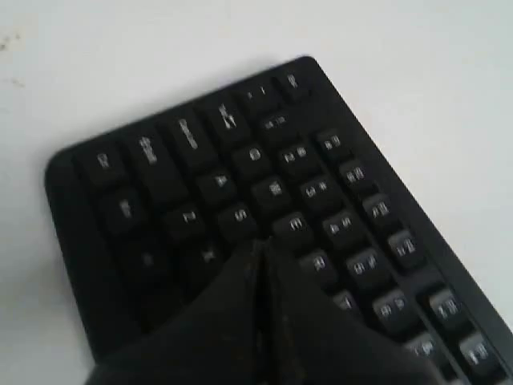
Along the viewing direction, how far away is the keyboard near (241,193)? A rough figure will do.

Approximately 17 cm.

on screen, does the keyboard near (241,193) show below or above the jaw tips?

Above.

